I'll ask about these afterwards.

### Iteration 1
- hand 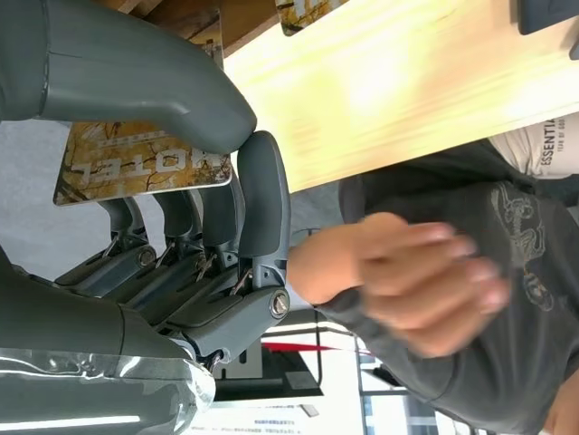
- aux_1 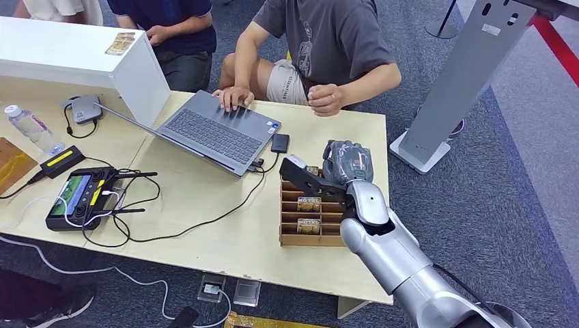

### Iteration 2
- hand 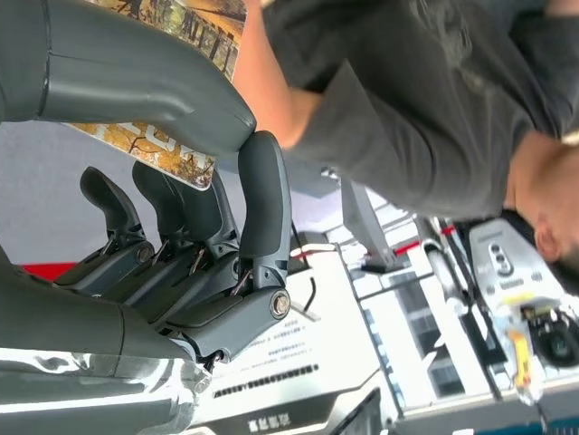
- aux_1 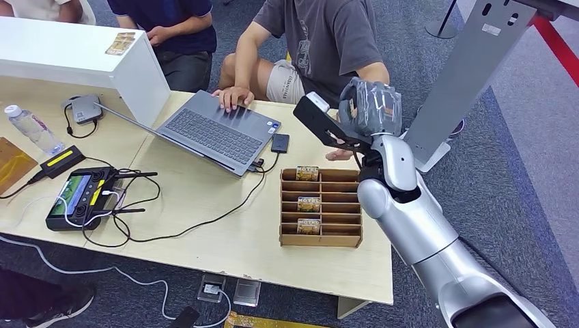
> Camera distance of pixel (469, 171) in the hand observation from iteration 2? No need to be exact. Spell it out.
Five hundred ninety-six millimetres
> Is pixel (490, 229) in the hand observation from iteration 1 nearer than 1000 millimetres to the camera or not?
Yes
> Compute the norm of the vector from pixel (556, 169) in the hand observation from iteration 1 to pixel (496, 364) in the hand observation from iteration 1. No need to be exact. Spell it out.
Three hundred forty-two millimetres
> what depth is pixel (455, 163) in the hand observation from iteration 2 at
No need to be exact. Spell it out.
Five hundred eighty-five millimetres
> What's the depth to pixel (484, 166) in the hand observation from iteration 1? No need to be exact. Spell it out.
Six hundred thirty-five millimetres
